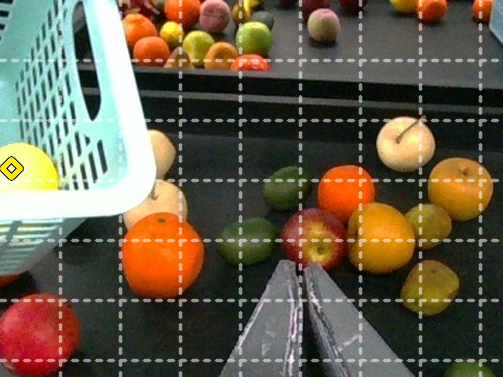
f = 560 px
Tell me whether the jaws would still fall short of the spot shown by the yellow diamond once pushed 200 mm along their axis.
yes
